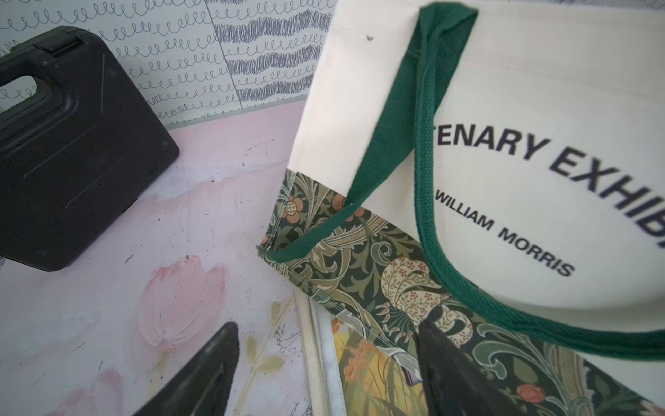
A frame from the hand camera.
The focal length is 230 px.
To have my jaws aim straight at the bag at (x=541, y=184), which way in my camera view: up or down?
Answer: up
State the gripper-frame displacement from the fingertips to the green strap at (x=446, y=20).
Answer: 74 millimetres right, 117 millimetres up, 115 millimetres forward
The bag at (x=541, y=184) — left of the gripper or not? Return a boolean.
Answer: false
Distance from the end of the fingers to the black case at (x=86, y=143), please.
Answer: 378 millimetres
